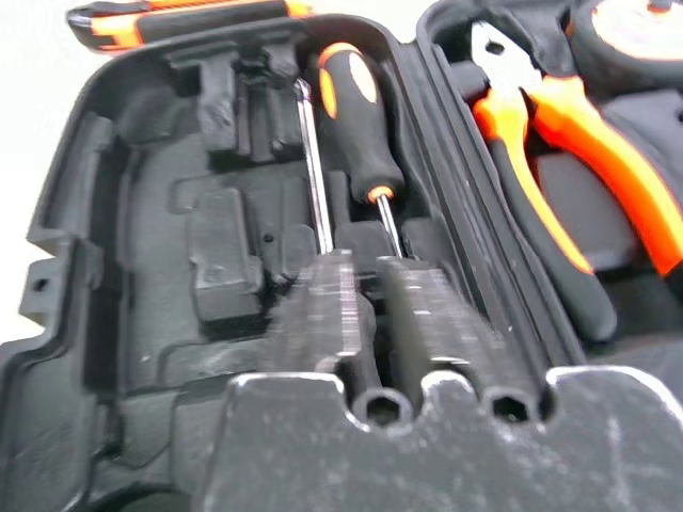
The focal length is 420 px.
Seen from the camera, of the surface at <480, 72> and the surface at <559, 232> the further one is the surface at <480, 72>.
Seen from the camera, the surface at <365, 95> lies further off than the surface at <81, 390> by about 5.2 cm.
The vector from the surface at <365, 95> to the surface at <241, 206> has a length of 6.8 cm.
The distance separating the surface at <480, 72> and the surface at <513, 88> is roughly 1.5 cm.
